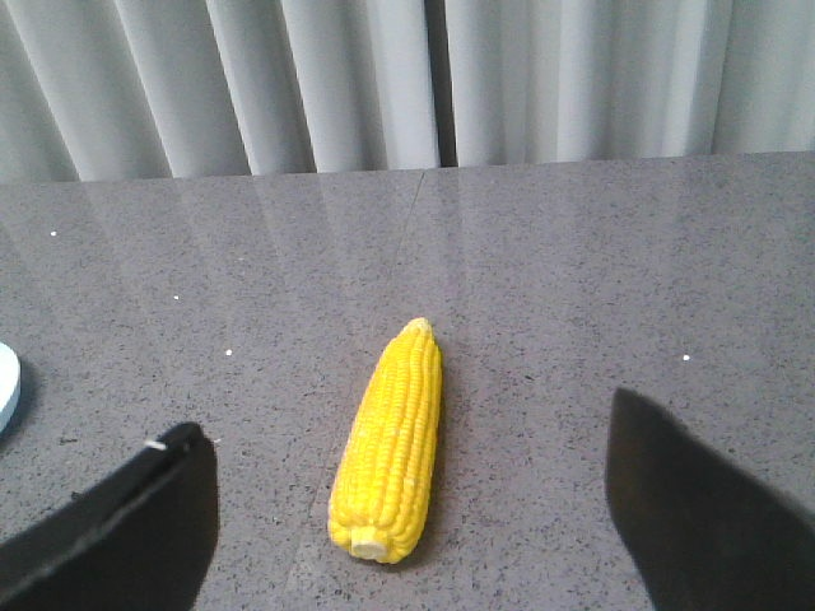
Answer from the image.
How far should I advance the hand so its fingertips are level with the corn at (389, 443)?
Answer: 18.8 centimeters
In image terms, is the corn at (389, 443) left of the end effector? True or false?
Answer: true
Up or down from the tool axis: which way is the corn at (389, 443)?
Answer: down
